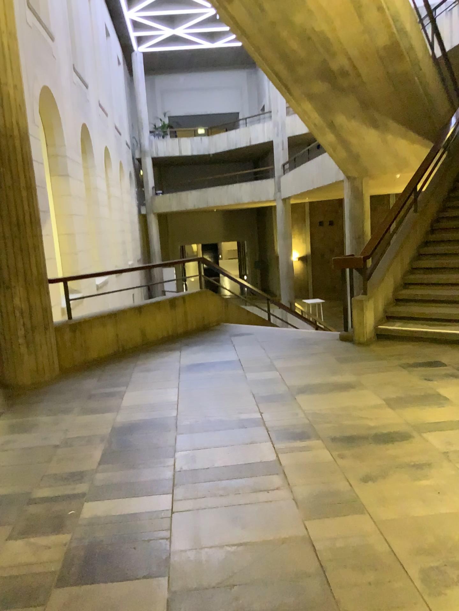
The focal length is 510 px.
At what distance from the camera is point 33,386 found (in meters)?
4.65

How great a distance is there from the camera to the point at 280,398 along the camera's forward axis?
3.84 meters

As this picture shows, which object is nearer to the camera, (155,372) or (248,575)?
(248,575)

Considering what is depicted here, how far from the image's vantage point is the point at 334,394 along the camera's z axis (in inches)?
152

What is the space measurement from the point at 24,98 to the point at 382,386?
3938mm

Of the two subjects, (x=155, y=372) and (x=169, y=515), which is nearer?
(x=169, y=515)

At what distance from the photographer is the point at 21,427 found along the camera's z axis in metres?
3.63

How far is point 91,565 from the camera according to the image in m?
2.08

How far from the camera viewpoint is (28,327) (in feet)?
15.1

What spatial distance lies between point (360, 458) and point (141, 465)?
1.24 m

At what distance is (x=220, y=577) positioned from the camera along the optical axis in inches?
77.9

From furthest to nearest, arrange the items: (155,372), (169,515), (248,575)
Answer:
(155,372) > (169,515) > (248,575)

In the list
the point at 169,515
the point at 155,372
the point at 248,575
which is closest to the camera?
the point at 248,575

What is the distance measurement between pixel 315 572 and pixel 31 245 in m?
3.68

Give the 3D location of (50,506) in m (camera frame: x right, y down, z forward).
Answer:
(-0.90, 1.04, 2.56)

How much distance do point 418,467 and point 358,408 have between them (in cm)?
88

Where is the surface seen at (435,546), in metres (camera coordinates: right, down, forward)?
(0.84, 1.00, 2.06)

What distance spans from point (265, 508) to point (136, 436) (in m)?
1.19

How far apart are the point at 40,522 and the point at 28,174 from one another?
3.13m

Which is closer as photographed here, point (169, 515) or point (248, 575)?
point (248, 575)

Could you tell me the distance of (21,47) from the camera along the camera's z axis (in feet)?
15.0

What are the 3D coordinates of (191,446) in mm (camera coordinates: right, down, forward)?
(-228, 906, 3121)

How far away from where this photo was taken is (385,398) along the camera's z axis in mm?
3695
